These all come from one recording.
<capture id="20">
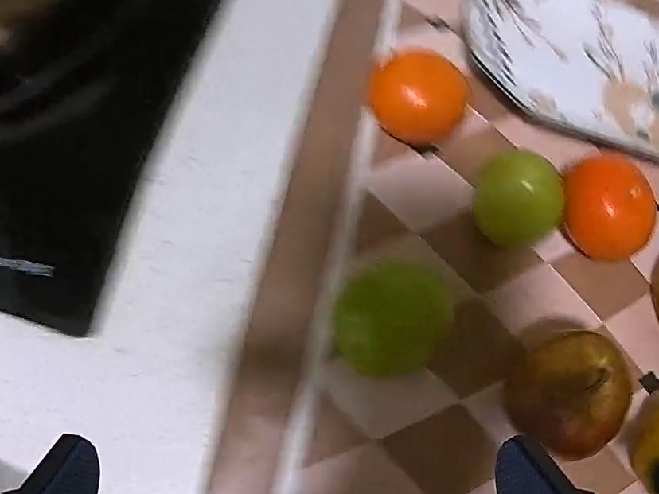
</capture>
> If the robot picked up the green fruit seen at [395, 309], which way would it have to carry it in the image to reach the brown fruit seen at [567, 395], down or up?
down
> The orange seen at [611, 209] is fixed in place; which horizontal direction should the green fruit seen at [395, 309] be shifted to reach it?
right
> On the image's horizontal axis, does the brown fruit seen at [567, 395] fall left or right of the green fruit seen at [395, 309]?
right
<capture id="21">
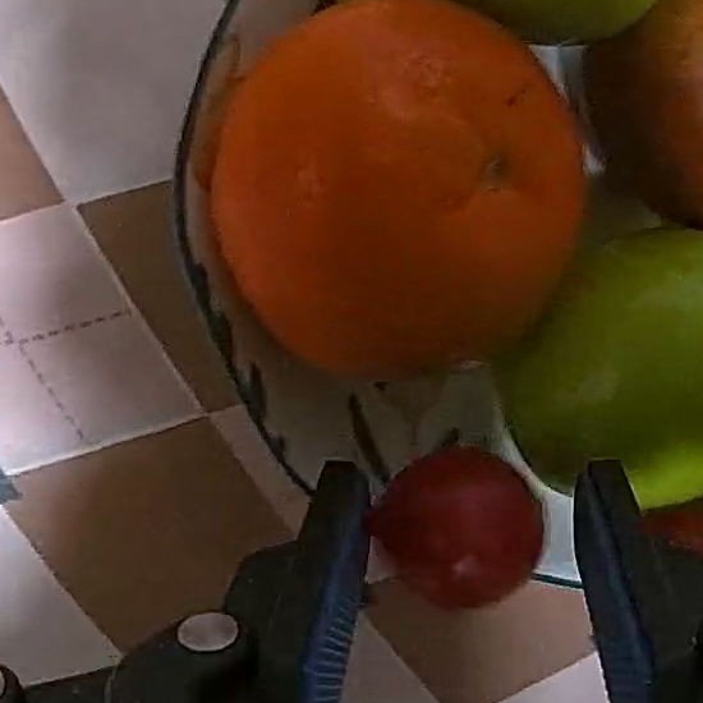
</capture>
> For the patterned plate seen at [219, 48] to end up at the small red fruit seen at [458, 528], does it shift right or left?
right
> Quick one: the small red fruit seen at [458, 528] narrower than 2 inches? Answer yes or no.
yes
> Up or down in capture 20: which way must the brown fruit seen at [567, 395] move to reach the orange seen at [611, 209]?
up
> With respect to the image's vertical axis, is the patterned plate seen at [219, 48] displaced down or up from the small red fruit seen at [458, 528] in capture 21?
up
